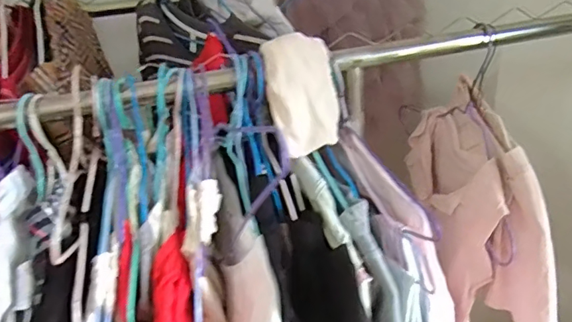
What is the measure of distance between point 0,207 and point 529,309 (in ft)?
2.128

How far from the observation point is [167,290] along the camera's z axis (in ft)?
1.634

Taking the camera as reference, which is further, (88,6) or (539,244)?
(88,6)

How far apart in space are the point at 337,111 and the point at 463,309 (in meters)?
0.353

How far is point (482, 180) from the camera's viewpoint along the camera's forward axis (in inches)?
25.45

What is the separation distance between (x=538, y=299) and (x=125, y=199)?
523 millimetres

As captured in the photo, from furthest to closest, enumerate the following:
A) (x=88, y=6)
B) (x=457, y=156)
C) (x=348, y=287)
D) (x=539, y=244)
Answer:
(x=88, y=6)
(x=457, y=156)
(x=539, y=244)
(x=348, y=287)

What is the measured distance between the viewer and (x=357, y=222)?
0.527 meters

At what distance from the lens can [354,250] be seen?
514mm

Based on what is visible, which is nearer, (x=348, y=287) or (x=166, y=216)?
(x=348, y=287)

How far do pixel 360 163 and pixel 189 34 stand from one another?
452 millimetres

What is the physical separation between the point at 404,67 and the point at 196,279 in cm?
79.6

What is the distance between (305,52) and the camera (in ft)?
1.901

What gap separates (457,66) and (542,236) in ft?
2.030

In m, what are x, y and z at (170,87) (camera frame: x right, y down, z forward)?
(-0.129, -0.082, 0.571)

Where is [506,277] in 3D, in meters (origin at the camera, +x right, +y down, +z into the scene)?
(0.305, 0.161, 0.674)

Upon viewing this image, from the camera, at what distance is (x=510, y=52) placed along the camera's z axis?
114.6 cm

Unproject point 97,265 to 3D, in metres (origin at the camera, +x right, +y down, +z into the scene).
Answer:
(-0.190, 0.106, 0.513)

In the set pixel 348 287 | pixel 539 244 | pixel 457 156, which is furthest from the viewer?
pixel 457 156

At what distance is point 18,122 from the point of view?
1.767ft

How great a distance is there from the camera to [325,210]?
546mm

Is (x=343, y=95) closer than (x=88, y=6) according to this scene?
Yes

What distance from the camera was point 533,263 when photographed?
2.003 feet
